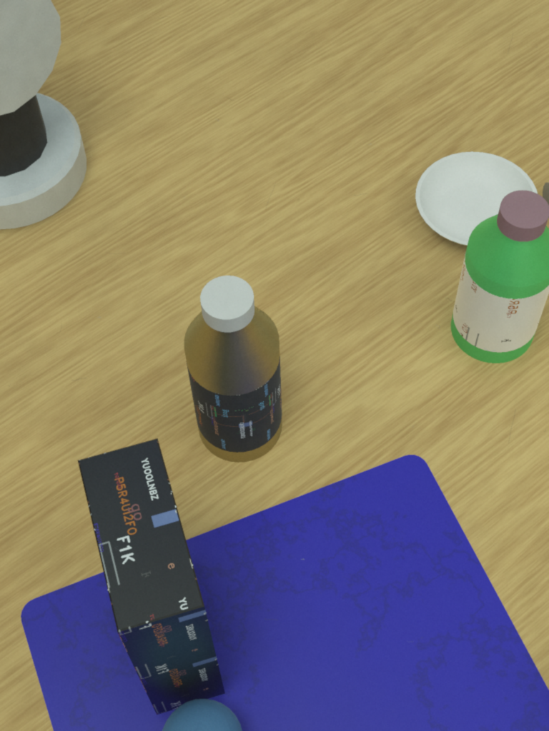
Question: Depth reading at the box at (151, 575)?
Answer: Maybe 51.4 cm.

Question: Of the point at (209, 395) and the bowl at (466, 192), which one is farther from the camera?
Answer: the bowl at (466, 192)

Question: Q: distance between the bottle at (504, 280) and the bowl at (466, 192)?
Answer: Straight line: 17.4 cm.

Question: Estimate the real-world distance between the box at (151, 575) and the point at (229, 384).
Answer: About 15.2 cm, straight-line.

